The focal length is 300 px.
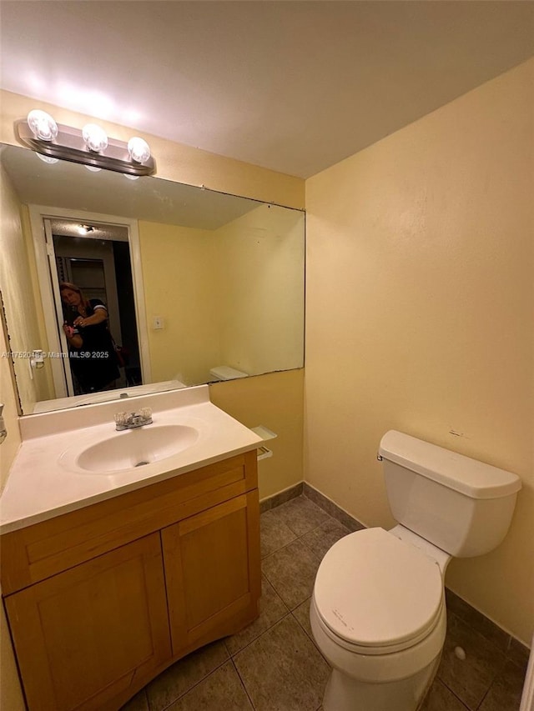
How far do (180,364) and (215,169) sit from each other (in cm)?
100

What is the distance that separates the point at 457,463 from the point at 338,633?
2.28ft

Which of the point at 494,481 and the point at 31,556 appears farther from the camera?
the point at 494,481

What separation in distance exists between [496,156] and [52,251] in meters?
1.65

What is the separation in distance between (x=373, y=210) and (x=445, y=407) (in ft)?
3.12

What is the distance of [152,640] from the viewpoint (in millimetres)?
977

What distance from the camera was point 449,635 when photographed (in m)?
1.20

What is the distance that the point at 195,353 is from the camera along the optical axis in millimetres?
1587

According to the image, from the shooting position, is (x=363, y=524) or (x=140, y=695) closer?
(x=140, y=695)

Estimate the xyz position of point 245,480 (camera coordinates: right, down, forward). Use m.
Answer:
(-0.08, 0.47, 1.11)

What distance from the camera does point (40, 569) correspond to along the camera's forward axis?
77 cm

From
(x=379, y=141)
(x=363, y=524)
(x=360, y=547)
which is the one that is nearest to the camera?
(x=360, y=547)

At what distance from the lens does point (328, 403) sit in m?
1.79

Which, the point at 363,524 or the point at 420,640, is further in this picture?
the point at 363,524

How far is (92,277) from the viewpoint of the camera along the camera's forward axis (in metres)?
1.25

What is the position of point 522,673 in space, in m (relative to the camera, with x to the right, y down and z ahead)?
(0.93, 1.16, 1.07)

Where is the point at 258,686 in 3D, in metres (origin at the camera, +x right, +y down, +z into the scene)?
(-0.03, 1.18, 1.05)

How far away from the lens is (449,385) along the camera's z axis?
1.20 metres

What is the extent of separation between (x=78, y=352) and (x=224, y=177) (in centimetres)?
110

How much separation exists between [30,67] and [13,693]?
1.74 m

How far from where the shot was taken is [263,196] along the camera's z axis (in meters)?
1.64

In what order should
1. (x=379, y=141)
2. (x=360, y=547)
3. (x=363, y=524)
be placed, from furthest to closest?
(x=363, y=524) > (x=379, y=141) > (x=360, y=547)

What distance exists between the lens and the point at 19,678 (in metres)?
0.78
